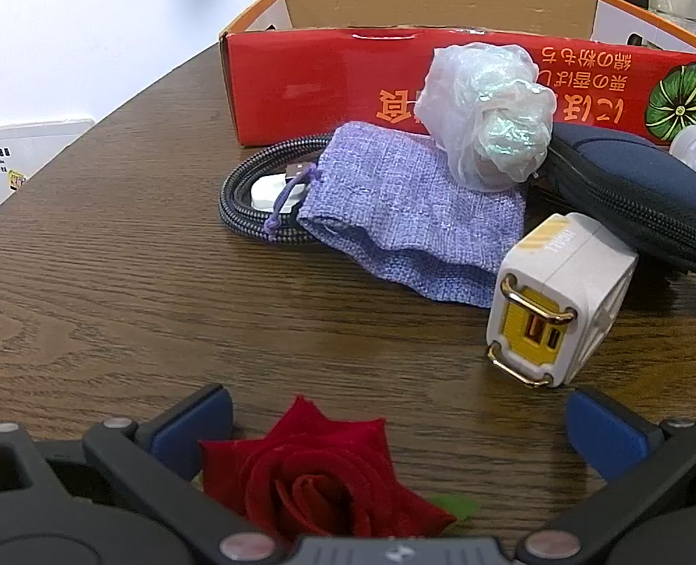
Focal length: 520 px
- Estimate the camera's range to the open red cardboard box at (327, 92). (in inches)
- 10.8 in.
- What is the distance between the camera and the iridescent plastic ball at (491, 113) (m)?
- 0.177 m.
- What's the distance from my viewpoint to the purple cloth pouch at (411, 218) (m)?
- 0.186 m.
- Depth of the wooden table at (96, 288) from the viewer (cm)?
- 21.0 cm.
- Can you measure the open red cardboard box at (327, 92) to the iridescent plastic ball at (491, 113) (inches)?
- 4.9 in.
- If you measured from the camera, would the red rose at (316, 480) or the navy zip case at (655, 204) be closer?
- The red rose.
